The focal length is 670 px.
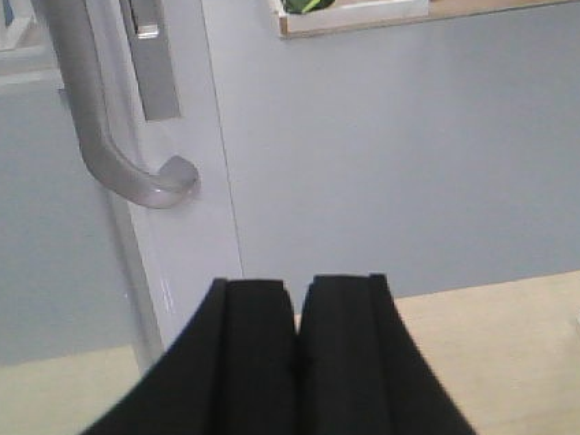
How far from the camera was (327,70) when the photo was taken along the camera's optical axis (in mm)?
2390

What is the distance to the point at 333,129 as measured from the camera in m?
2.062

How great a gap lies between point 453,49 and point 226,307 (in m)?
2.500

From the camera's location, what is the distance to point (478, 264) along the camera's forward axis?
1.534 meters

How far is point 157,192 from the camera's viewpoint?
0.470 meters

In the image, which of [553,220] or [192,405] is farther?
[553,220]

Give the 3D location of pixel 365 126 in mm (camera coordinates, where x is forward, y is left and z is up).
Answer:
(2054, -235, 279)

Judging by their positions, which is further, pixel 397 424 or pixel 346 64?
pixel 346 64

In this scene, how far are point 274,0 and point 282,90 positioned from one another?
702mm

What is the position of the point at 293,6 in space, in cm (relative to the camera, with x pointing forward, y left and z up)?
(267.8, -1.5, 85.7)

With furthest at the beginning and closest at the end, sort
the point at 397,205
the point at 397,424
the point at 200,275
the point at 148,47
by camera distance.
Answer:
the point at 397,205 > the point at 200,275 > the point at 148,47 > the point at 397,424

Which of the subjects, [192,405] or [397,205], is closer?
[192,405]

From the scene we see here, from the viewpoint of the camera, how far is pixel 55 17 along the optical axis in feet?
1.295

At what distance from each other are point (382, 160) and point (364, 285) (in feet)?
5.947

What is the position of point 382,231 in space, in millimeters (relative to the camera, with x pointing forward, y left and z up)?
(1647, -225, -35)

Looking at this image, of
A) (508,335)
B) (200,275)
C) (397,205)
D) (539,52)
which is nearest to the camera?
(200,275)

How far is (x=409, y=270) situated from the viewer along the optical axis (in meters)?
1.530

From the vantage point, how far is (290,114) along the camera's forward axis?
215.8 cm

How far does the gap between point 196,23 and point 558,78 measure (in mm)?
2037

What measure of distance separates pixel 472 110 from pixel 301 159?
58.8cm

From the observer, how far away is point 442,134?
6.515 feet

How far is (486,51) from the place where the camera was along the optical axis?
241.4cm

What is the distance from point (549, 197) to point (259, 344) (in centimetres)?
174.8
